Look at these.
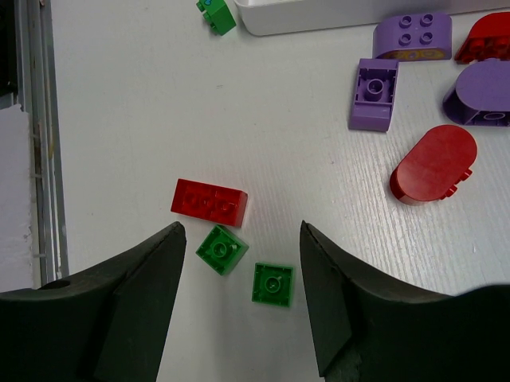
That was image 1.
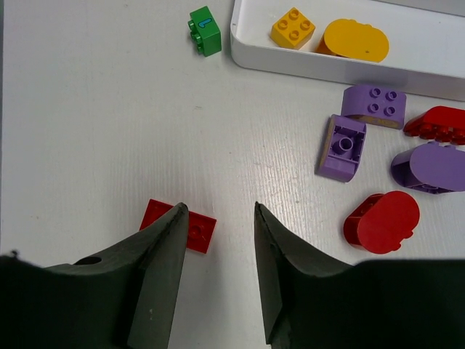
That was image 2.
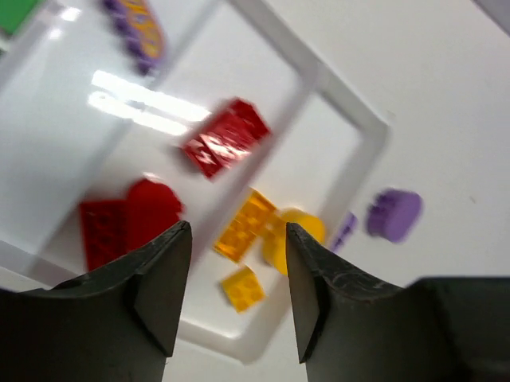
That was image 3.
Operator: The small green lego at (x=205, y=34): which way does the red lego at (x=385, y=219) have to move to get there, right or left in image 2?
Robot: left
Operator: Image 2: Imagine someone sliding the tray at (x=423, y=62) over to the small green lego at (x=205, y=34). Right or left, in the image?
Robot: left
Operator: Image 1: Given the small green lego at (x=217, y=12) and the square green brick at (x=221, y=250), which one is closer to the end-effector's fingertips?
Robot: square green brick
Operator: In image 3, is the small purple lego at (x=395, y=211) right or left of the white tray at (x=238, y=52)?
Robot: right
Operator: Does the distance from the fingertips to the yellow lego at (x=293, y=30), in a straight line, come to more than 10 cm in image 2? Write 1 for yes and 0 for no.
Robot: 1
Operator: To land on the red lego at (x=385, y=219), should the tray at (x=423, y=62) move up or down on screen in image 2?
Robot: down
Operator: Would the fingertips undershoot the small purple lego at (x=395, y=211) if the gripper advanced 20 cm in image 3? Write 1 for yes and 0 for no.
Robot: 0
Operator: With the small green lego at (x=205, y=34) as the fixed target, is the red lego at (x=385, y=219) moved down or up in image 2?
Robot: up
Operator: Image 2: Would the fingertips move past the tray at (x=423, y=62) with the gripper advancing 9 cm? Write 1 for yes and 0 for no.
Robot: 0
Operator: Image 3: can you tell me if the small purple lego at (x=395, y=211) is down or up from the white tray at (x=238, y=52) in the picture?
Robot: down
